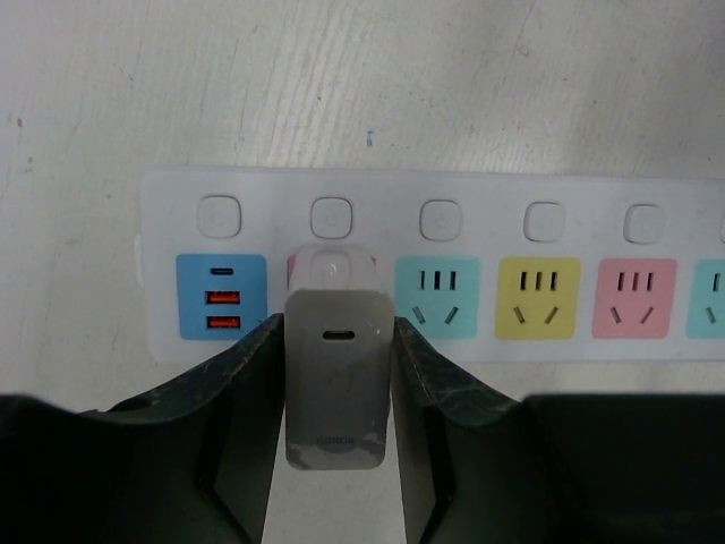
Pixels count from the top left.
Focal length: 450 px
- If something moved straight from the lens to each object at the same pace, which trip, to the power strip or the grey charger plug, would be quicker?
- the grey charger plug
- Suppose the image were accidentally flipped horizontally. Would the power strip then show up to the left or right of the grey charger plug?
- left
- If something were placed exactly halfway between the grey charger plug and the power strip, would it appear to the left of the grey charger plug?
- no
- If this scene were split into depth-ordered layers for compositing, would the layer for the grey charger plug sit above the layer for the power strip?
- yes
